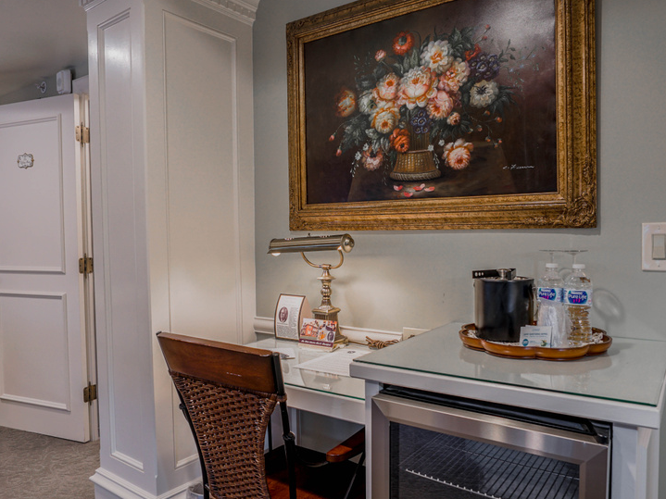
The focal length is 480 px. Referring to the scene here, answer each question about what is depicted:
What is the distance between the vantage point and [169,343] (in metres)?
1.44

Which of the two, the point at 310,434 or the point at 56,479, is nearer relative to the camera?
the point at 310,434

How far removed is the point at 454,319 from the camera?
5.78 ft

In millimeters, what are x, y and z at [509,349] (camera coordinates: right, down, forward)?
(465, 262, 1240)

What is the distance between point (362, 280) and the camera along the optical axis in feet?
6.67

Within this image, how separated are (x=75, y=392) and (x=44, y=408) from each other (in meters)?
0.33

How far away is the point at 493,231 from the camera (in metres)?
1.67

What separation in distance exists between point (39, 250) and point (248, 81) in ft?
6.54

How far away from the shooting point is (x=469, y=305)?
173 cm

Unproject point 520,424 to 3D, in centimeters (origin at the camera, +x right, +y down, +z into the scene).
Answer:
(39, 37, 99)

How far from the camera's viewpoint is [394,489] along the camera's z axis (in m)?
1.21

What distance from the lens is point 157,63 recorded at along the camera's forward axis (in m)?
1.92

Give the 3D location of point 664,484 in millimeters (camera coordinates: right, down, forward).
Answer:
(1016, 720, 1419)

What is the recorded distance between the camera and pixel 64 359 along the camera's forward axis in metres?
3.26

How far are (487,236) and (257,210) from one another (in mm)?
1136

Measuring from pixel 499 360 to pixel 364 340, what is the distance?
0.84 meters

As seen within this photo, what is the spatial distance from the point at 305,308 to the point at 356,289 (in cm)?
23

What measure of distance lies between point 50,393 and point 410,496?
2998 mm

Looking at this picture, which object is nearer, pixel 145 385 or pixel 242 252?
pixel 145 385

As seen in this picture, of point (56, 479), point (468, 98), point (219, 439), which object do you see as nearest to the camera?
point (219, 439)

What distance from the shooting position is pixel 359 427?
6.78 ft

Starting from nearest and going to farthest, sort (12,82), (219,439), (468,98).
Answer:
(219,439), (468,98), (12,82)

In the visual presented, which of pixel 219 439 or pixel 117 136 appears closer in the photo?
pixel 219 439
